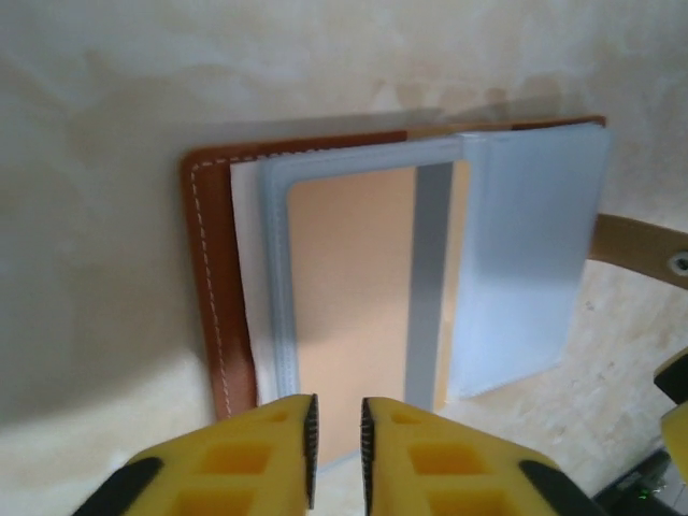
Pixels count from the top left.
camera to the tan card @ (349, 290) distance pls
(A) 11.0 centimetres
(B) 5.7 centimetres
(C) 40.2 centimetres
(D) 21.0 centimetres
(A)
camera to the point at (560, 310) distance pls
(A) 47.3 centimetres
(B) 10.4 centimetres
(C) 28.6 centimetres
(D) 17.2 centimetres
(D)
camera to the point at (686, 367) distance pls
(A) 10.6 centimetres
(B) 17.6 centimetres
(A)
